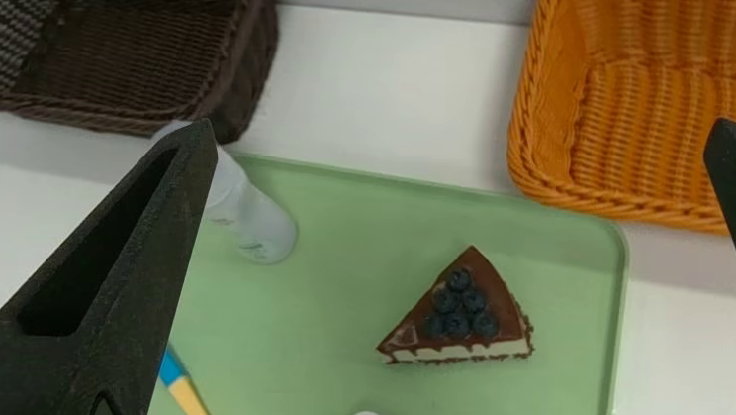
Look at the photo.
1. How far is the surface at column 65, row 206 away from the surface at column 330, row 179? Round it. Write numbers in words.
Twenty-four centimetres
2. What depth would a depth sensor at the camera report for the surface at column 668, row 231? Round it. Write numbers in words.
Forty-four centimetres
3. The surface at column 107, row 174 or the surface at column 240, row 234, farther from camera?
The surface at column 107, row 174
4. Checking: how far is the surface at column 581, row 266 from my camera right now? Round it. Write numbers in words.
Forty-four centimetres
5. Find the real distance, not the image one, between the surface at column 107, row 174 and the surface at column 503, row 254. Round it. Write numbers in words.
Thirty-five centimetres
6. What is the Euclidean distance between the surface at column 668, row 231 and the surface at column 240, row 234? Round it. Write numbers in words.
Thirty centimetres
